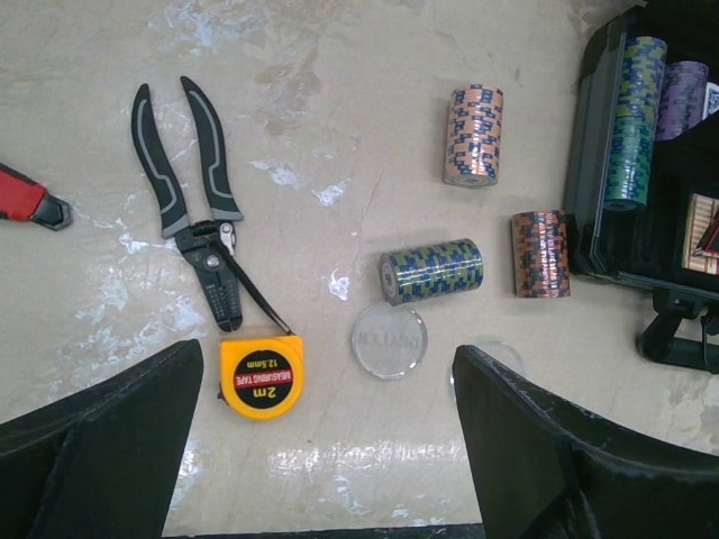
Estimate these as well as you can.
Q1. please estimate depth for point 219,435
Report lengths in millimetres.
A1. 338 millimetres.

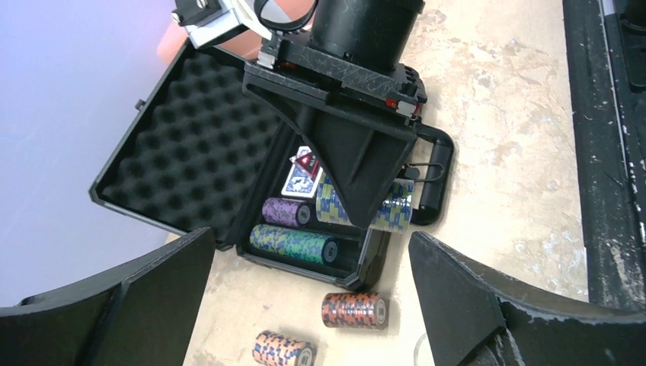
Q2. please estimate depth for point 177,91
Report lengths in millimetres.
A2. 547 millimetres.

